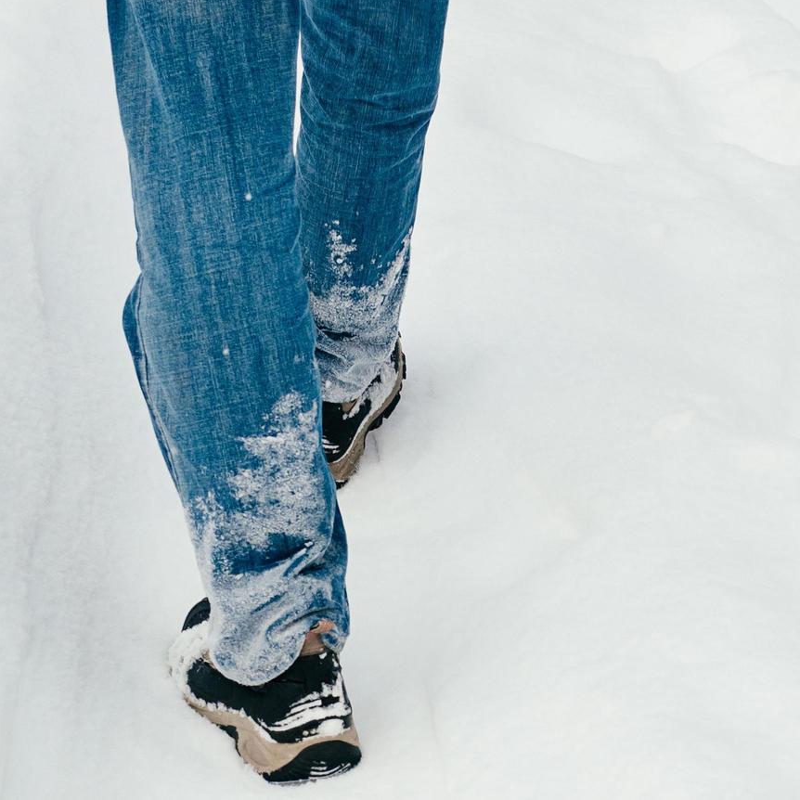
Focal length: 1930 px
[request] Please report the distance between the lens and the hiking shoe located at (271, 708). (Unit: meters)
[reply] The hiking shoe located at (271, 708) sits about 1.922 m away.
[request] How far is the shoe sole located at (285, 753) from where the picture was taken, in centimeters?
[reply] About 192.2 cm.
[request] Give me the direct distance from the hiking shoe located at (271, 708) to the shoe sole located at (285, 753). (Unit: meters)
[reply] About 0.046 m, straight-line.
